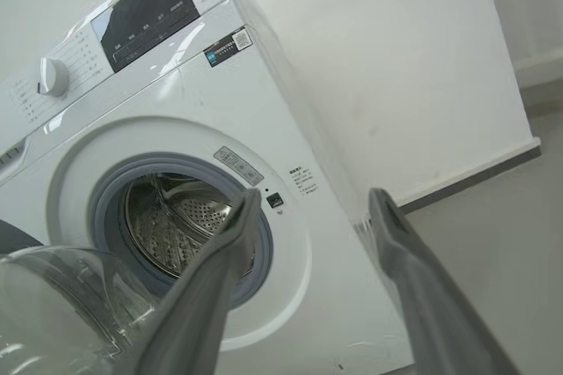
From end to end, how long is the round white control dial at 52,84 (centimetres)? Around 5.5 cm long.
